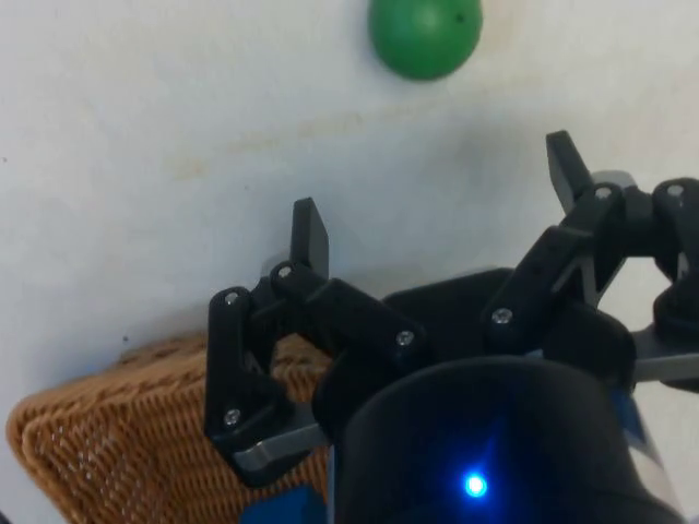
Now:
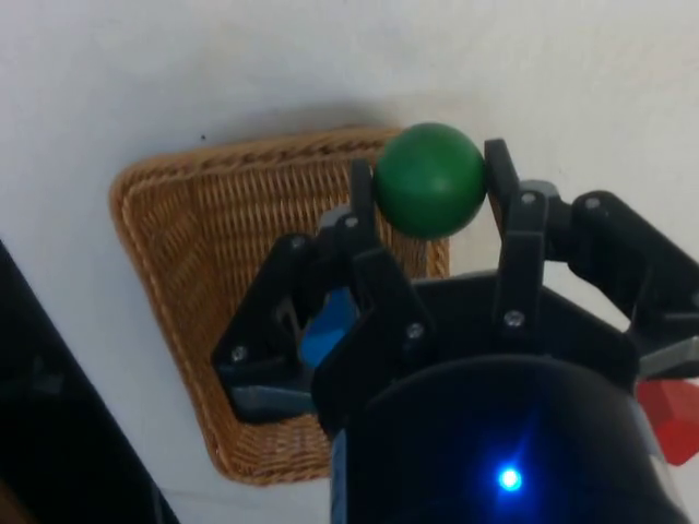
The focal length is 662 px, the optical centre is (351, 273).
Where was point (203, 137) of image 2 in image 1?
[125, 338]
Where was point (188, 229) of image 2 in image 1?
[120, 442]
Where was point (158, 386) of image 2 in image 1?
out of view
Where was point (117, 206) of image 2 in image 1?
[16, 445]
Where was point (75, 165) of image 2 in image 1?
[2, 378]
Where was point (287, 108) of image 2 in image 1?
hidden
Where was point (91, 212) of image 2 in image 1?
hidden
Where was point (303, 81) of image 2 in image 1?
[222, 275]
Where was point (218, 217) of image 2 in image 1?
[155, 423]
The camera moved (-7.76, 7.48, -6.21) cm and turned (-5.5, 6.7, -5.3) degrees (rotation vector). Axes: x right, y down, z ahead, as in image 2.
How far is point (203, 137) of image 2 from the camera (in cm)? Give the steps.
Match in image 1: (125, 338)
Lens distortion: small
With the camera's turn undone = (125, 338) rotated by (5.5, -6.7, 5.3) degrees = (33, 250)
Shift in x = 33 − 203 = -170 px
Pixels from centre = 33 − 351 = -318 px
Depth = (focal length × move right − pixels from centre × move ahead) ÷ shift = (662 × (-7.76) − (-318) × (-6.21)) ÷ (-170) = (-5137.12 − 1974.78) ÷ (-170) = -7111.9 ÷ (-170) = 41.8 cm
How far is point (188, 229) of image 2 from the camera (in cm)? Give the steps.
Match in image 1: (120, 442)
Lens distortion: small
With the camera's turn undone = (120, 442) rotated by (5.5, -6.7, 5.3) degrees = (22, 356)
Shift in x = 22 − 188 = -166 px
Pixels from centre = 22 − 351 = -329 px
Depth = (focal length × move right − pixels from centre × move ahead) ÷ shift = (662 × (-7.76) − (-329) × (-6.21)) ÷ (-166) = (-5137.12 − 2043.09) ÷ (-166) = -7180.21 ÷ (-166) = 43.3 cm
